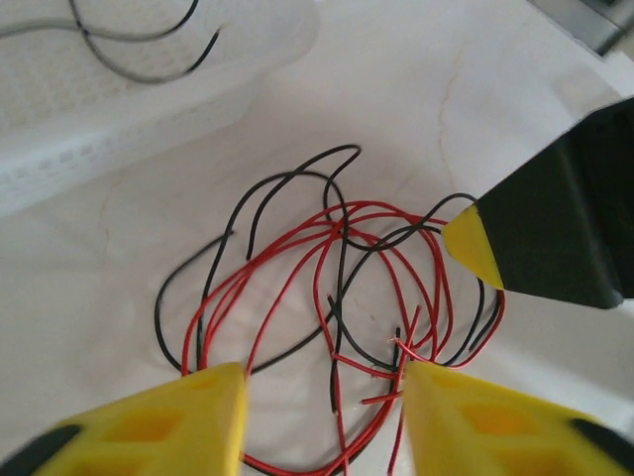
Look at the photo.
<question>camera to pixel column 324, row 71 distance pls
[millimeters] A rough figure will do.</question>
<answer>About 338 millimetres</answer>
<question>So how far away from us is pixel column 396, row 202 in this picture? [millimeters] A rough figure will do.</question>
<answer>About 311 millimetres</answer>
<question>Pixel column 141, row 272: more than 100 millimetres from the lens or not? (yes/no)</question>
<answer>Yes</answer>
